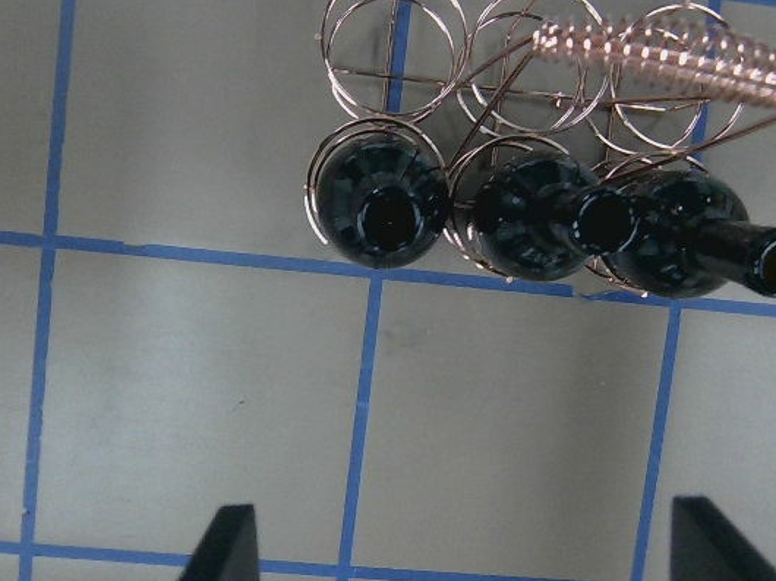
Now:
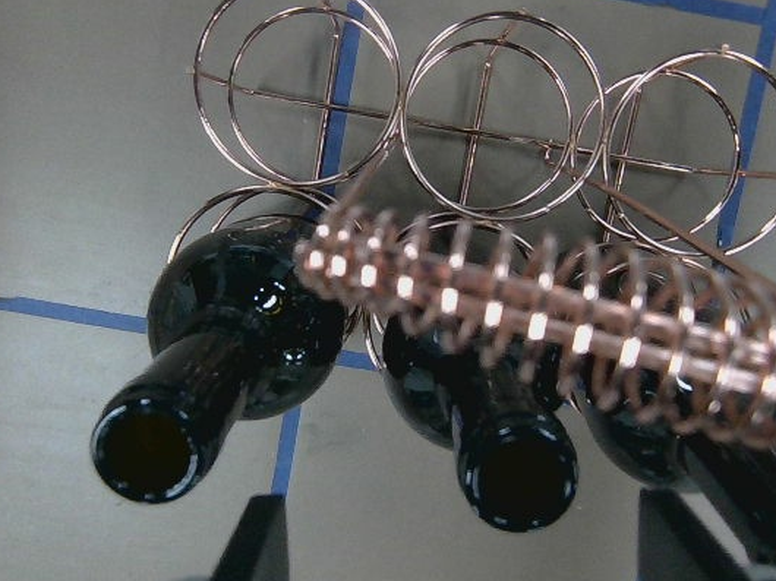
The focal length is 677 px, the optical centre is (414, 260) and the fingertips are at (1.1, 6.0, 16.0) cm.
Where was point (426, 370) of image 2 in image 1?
[515, 221]
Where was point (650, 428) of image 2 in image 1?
[665, 248]
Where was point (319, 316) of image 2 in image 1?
[437, 193]
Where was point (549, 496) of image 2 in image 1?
[620, 222]
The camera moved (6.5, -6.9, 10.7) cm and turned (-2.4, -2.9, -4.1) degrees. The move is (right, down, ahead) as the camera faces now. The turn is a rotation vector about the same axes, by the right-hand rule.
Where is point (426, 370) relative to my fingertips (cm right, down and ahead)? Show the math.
Match in image 1: (515, 221)
Lens distortion: small
Corrected for the turn = (515, 221) rotated by (2.4, 2.9, 4.1) degrees = (554, 201)
Parallax in y = 201 - 370 = -169 px
Pixels from centre = 201 - 260 = -59 px
Depth = (focal length * move down - pixels from centre * move ahead) / parallax = (677 * (-6.9) - (-59) * 10.7) / (-169) = (-4671.3 - (-631.3)) / (-169) = -4040 / (-169) = 23.9 cm
Right of the camera = (x - centre x) * depth / focal length = (426 - 414) * 23.9 / 677 = 0.4 cm
Down from the camera = (y - centre y) * depth / focal length = (370 - 260) * 23.9 / 677 = 3.9 cm
From the fingertips = (right, down, depth) - fingertips = (0.4, 3.9, 23.9) - (1.1, 6.0, 16.0) = (-0.7, -2.1, 7.9) cm
Between the fingers? no
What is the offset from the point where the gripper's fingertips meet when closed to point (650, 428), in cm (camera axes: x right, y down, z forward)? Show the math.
Match in image 1: (665, 248)
Lens distortion: small
Corrected for the turn = (665, 248) rotated by (2.4, 2.9, 4.1) degrees = (706, 239)
Parallax in y = 239 - 428 = -189 px
Pixels from centre = 239 - 260 = -21 px
Depth = (focal length * move down - pixels from centre * move ahead) / parallax = (677 * (-6.9) - (-21) * 10.7) / (-189) = (-4671.3 - (-224.7)) / (-189) = -4446.6 / (-189) = 23.5 cm
Right of the camera = (x - centre x) * depth / focal length = (650 - 414) * 23.5 / 677 = 8.2 cm
Down from the camera = (y - centre y) * depth / focal length = (428 - 260) * 23.5 / 677 = 5.8 cm
From the fingertips = (right, down, depth) - fingertips = (8.2, 5.8, 23.5) - (1.1, 6.0, 16.0) = (7.1, -0.2, 7.5) cm
Between the fingers? no
